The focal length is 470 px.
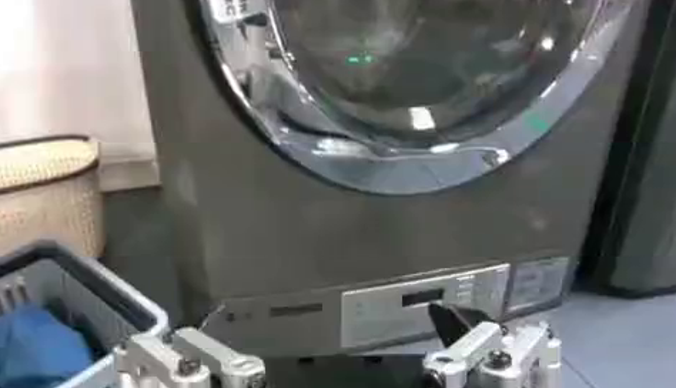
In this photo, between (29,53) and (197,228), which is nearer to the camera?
(197,228)

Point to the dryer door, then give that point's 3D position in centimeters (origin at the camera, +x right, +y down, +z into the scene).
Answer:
(427, 53), at (11.4, -18.2, 62.1)

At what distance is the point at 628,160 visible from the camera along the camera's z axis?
0.83 meters

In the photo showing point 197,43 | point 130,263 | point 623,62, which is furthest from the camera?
point 130,263

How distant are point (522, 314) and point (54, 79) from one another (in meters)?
1.39

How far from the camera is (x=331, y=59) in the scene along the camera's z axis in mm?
578

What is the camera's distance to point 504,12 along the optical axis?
0.62 m

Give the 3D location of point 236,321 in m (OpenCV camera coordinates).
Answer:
(-0.144, 0.179, 0.648)

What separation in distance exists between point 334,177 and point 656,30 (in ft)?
1.86

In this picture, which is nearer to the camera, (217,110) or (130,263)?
(217,110)

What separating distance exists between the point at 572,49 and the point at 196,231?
0.53m

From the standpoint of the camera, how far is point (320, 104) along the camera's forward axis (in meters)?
0.54

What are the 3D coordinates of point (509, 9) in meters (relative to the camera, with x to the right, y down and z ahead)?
(0.221, -0.238, 0.624)

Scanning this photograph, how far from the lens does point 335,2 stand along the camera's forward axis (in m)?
0.56

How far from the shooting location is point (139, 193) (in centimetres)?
138.4

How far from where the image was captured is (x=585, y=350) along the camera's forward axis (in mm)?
777

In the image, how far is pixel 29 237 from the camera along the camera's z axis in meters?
0.79

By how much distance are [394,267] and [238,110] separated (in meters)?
0.33
